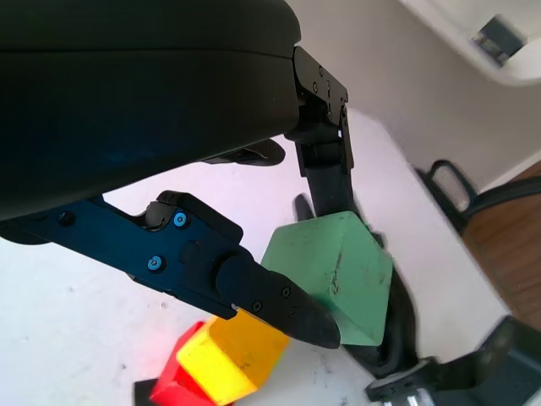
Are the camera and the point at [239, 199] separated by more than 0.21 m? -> Yes.
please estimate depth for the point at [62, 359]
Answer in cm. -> Close to 21.3 cm.
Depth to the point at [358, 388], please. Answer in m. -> The depth is 0.316 m.
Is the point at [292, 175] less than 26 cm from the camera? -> No.
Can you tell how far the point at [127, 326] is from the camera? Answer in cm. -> Maybe 24.3 cm.
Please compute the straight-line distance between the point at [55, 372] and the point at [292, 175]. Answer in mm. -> My estimate is 312 mm.
